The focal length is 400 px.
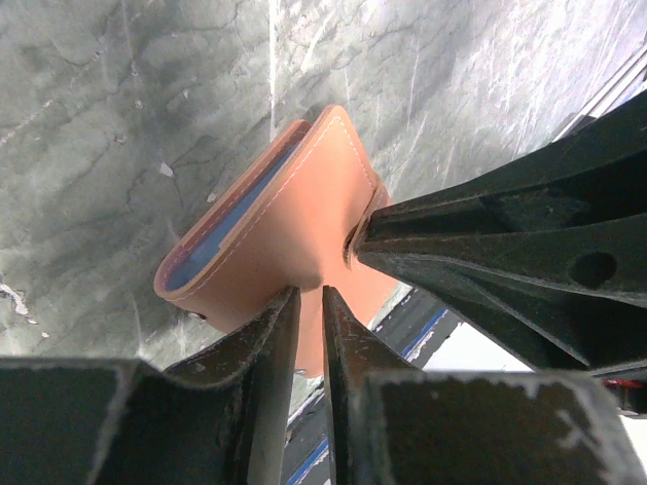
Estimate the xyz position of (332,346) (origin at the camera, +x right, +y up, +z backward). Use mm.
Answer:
(2, -24, -92)

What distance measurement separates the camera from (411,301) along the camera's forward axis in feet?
0.898

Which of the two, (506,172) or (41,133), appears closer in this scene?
(41,133)

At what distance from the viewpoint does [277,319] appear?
0.106 metres

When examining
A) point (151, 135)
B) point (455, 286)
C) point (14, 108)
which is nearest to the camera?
point (14, 108)

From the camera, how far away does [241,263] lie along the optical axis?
0.392 feet

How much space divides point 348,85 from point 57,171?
0.319 feet

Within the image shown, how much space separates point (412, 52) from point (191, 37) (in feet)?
0.319

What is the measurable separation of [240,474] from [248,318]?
6.9 cm

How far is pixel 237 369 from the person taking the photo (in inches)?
2.95

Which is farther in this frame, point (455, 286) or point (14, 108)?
point (455, 286)

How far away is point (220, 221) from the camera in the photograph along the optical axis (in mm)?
125

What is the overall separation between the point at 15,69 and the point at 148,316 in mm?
75

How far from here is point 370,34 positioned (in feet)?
0.468

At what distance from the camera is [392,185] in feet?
0.641

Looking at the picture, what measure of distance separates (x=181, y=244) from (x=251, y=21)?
6.6 centimetres

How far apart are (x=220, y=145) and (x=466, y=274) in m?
0.084

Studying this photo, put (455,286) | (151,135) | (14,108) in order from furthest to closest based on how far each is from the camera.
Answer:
(455,286) > (151,135) > (14,108)

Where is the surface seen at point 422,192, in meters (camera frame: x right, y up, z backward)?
(0.054, 0.027, -0.220)

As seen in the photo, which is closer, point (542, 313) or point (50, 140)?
point (50, 140)

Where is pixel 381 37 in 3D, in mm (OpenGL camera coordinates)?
(21, 75, -147)

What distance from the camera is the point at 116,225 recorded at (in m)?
0.107

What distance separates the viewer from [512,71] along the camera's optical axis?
0.769 feet
